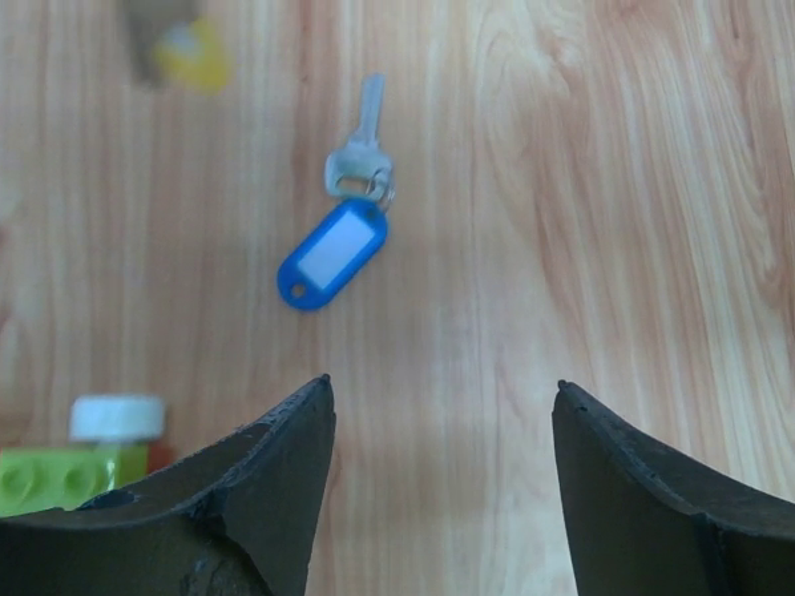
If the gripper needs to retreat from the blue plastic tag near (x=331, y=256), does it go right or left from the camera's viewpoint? Right
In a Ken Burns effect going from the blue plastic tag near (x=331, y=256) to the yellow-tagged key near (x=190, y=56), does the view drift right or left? Left
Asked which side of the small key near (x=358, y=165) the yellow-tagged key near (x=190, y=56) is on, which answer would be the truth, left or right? Left
